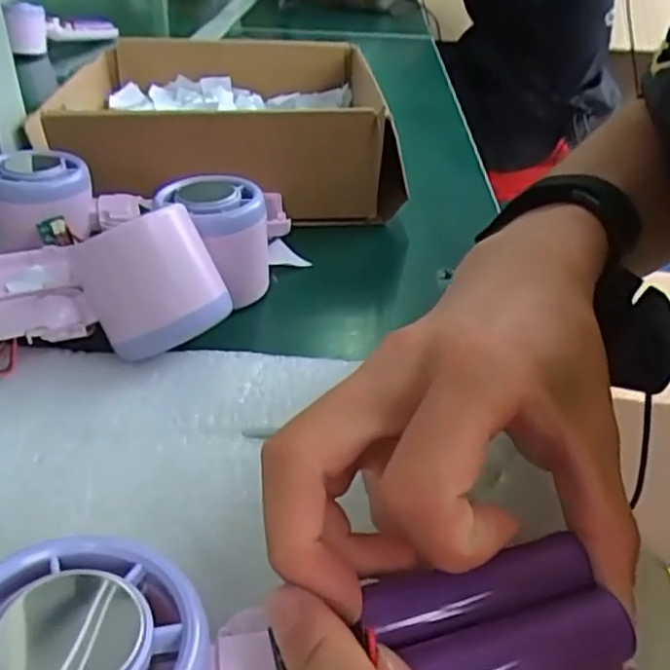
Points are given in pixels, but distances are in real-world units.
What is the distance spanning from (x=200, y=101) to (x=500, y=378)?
0.45 m

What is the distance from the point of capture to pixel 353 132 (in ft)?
1.37

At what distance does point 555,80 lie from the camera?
133.7 centimetres

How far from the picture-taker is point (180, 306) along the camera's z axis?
312 mm

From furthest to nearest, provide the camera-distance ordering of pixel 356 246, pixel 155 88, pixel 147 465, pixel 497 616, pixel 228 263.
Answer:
pixel 155 88 → pixel 356 246 → pixel 228 263 → pixel 147 465 → pixel 497 616

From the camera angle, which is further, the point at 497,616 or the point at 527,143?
the point at 527,143

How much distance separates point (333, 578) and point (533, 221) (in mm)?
164

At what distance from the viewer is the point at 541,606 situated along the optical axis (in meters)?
0.18

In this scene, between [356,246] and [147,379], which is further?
[356,246]

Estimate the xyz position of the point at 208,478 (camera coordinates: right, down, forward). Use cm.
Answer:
(-4.6, 5.2, 24.8)

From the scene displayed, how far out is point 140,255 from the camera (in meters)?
0.30

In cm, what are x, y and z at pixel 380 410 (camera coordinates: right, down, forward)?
(1.2, 1.9, 17.6)

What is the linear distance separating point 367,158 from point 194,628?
336mm

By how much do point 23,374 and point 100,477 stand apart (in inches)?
3.01

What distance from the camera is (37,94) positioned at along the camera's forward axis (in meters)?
0.85

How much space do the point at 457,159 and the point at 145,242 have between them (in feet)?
1.18

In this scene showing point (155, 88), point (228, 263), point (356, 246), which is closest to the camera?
point (228, 263)

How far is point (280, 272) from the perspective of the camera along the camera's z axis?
39.2cm

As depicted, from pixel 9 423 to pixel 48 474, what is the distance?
36 millimetres

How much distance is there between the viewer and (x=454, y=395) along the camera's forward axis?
164 millimetres

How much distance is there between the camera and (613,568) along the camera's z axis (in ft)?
0.59

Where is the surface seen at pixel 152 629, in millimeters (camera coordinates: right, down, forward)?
(-39, 63, 147)

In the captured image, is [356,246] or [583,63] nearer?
[356,246]
